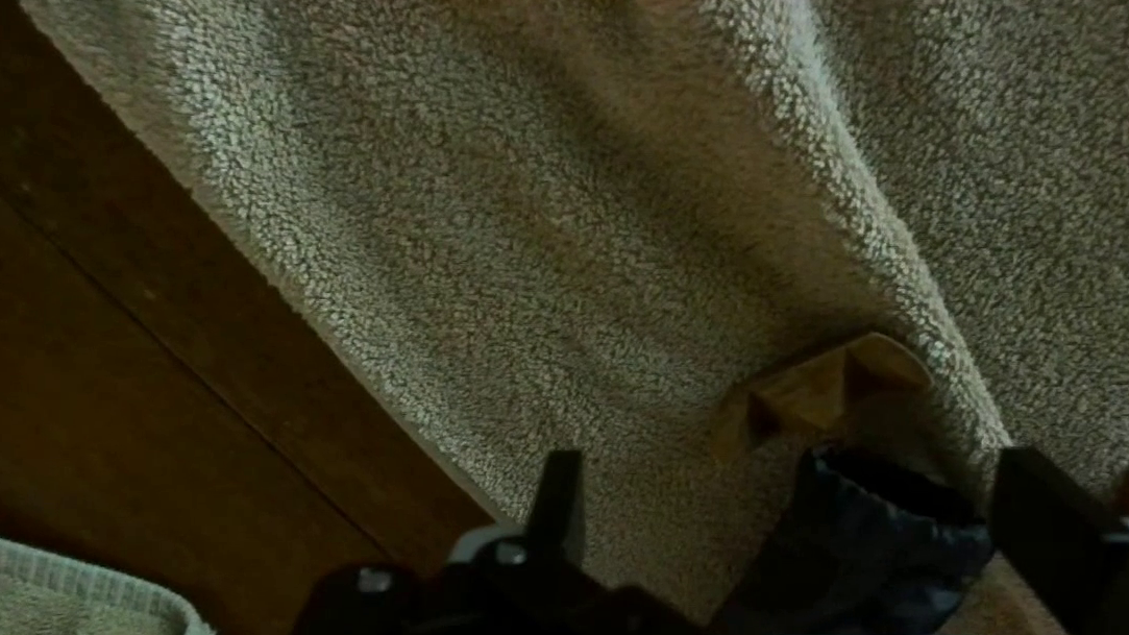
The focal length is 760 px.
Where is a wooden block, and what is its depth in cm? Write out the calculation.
Location: (812, 397)
Edge pixels: (709, 433), (918, 357)
Size in the image = sqrt((918 - 709)**2 + (433 - 357)**2) = 222 px
Physical size ~ 7.4 cm
Depth = focal length * physical size / size in the image = 760 * 7.4 / 222 = 25.3 cm
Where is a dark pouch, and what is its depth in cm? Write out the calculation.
Location: (852, 561)
Edge pixels: (774, 527), (946, 622)
Size in the image = sqrt((946 - 774)**2 + (622 - 527)**2) = 196 px
Physical size ~ 6.5 cm
Depth = focal length * physical size / size in the image = 760 * 6.5 / 196 = 25.2 cm
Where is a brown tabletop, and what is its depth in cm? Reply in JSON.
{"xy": [113, 440], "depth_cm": 29.1}
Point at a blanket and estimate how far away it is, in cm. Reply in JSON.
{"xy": [624, 263], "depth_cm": 25.6}
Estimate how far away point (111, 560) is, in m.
0.313
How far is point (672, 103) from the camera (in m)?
0.229
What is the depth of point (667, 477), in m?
0.287
